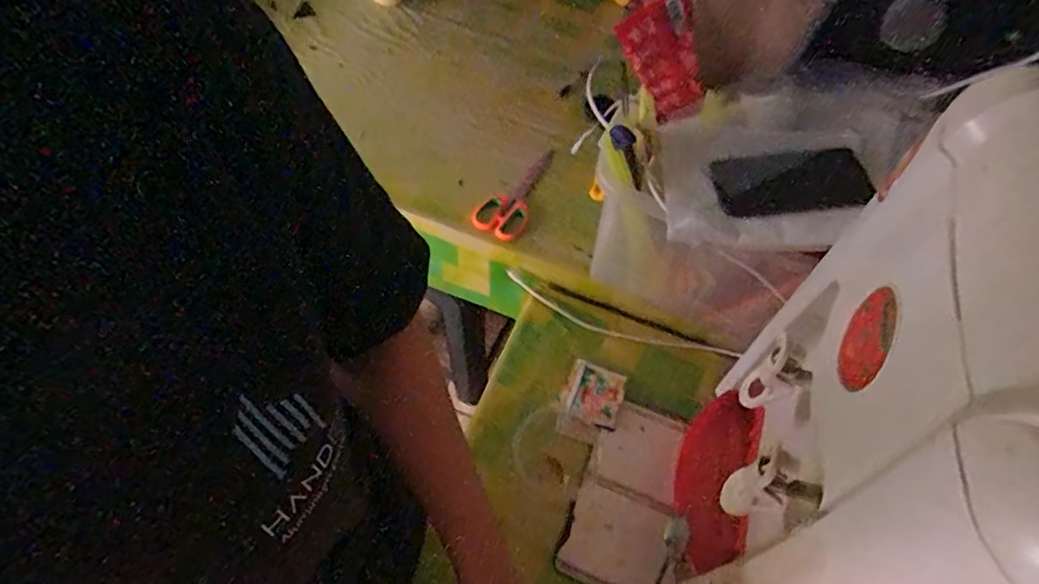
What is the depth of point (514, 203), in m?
0.836
